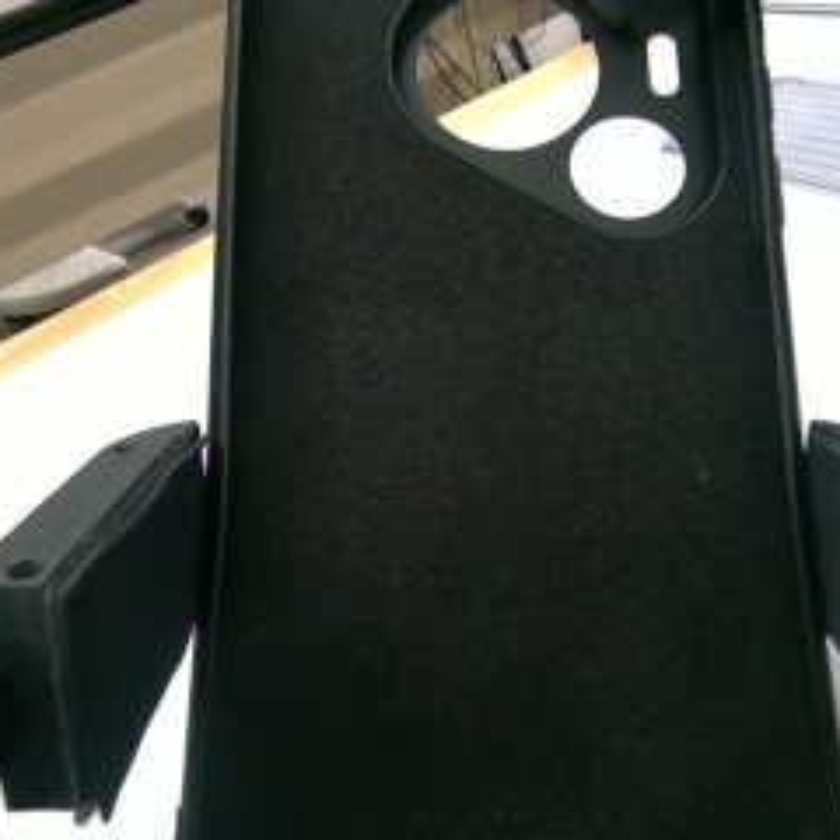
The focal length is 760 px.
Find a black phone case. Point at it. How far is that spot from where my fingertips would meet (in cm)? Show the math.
Where the fingertips would meet: at (486, 470), depth ≈ 11.4 cm
Black phone case: at (516, 656), depth ≈ 9.0 cm
Forward = object depth - fingertip depth = 9.0 - 11.4 = -2.4 cm
Right of the fingertips ≈ 0.2 cm
Down from the fingertips ≈ 2.0 cm
Straight-line distance = √(forward² + right² + down²) = √((-2.4)² + 0.2² + 2.0²) = 3.1 cm
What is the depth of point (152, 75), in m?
1.300
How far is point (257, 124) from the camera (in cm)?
10.1
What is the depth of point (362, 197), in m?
0.099
